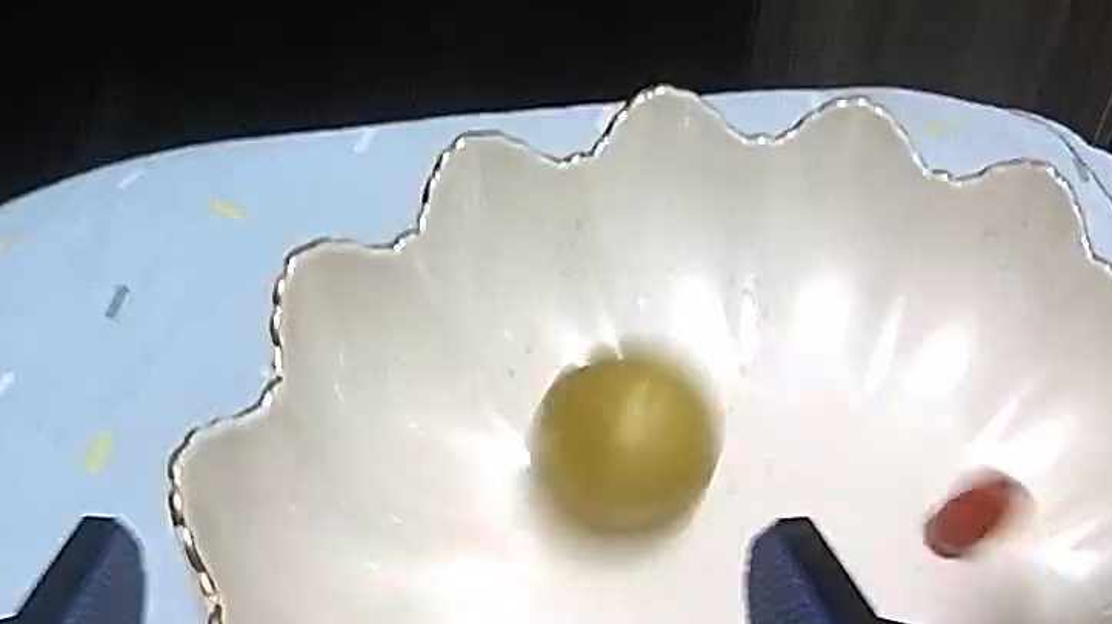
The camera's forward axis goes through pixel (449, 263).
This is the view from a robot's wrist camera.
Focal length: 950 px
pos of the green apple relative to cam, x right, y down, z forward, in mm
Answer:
(44, 40, 222)
